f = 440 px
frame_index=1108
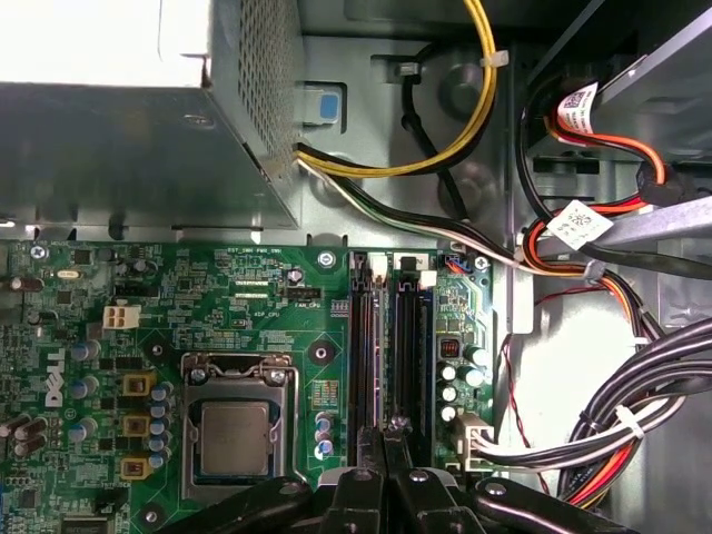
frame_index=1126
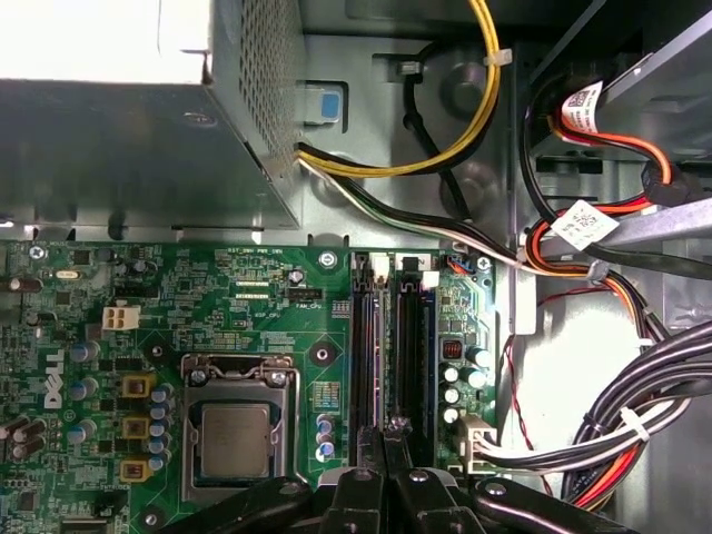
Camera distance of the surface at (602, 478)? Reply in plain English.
In this image, the depth of the surface at (602, 478) is roughly 6.1 inches.
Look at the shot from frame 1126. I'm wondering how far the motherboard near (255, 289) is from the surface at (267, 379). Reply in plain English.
A string stretched from the surface at (267, 379) to the motherboard near (255, 289) would measure 1.6 inches.
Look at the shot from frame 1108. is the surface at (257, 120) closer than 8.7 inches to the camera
yes
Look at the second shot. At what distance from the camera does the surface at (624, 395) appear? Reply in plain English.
Judging by eye, the surface at (624, 395) is 6.2 inches from the camera.
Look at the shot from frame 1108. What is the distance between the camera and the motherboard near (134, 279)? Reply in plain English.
The camera is separated from the motherboard near (134, 279) by 8.0 inches.
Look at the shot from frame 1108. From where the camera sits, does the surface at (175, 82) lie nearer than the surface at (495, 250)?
yes
